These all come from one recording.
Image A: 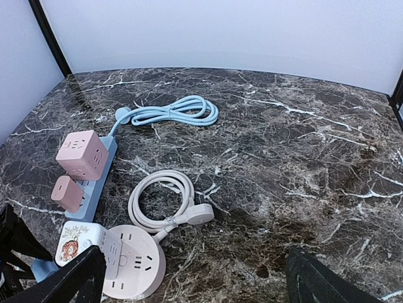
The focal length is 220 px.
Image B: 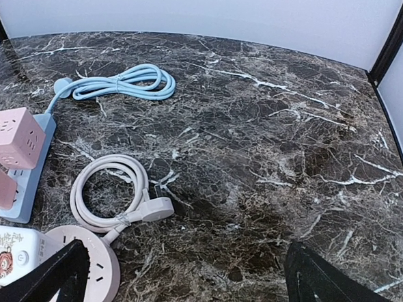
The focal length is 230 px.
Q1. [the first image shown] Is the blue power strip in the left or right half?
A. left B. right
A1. A

